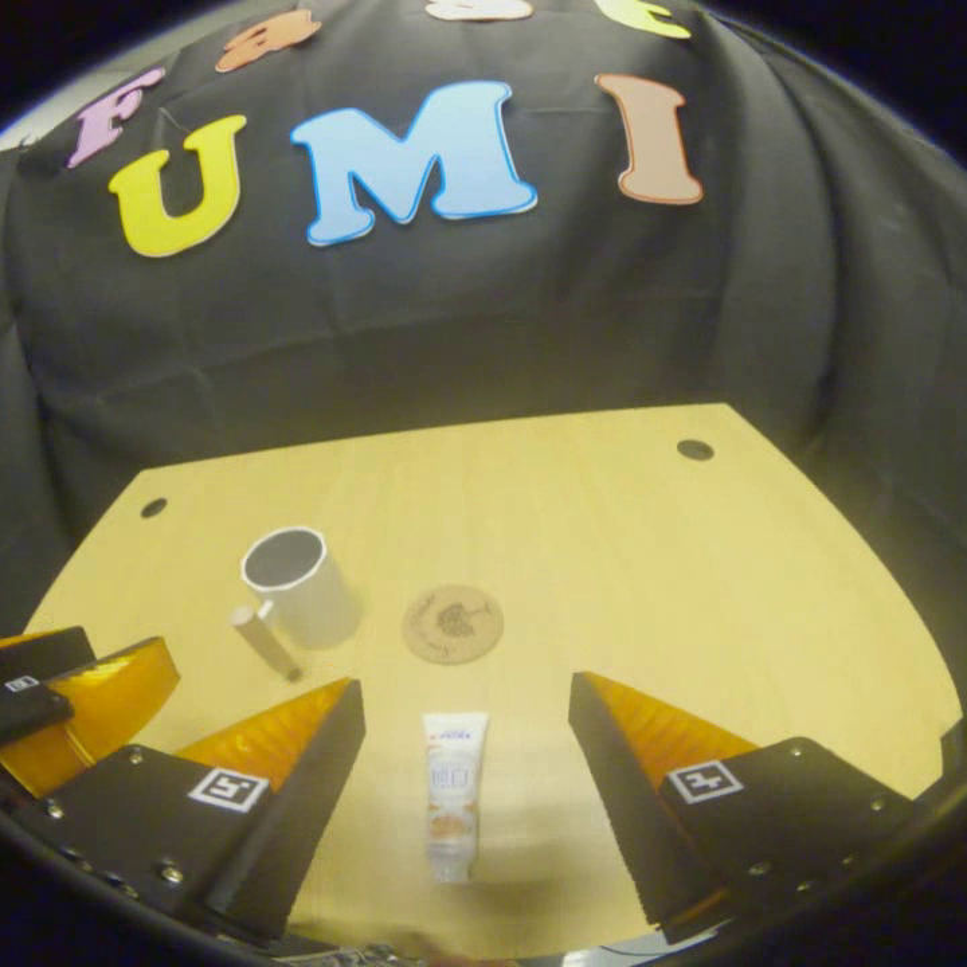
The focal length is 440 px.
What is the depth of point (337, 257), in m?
0.524
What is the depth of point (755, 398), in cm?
58.7
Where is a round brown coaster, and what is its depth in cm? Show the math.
Position in the image: (453, 622)
Edge pixels: (403, 625), (502, 625)
Size in pixels = 502 - 403 = 99 px
Real size ≈ 8.3 cm
Depth = focal length × real size / size in pixels = 440 × 8.3 / 99 = 36.9 cm
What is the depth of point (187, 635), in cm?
37.2
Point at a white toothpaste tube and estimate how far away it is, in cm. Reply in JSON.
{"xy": [453, 729], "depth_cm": 27.7}
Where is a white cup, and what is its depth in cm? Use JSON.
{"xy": [321, 602], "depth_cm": 32.1}
